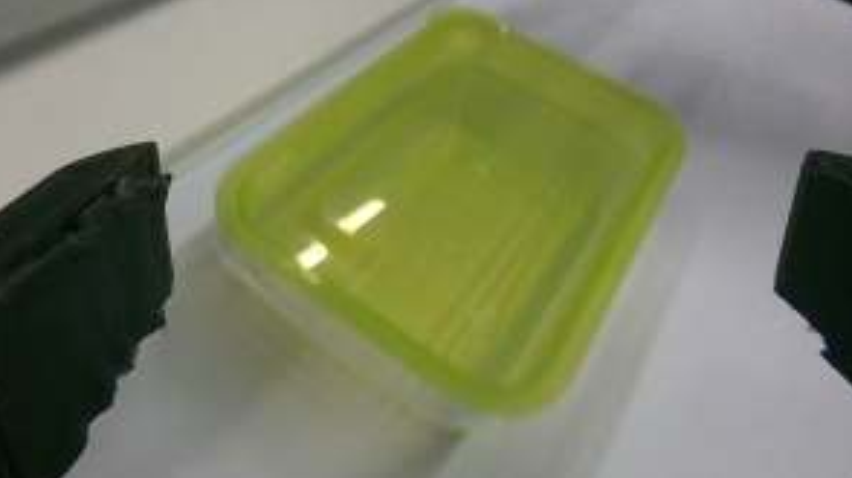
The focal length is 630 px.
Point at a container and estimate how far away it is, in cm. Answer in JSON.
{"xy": [459, 198], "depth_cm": 25.9}
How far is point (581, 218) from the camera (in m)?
0.262
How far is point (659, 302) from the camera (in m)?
0.238
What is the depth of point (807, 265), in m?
0.082
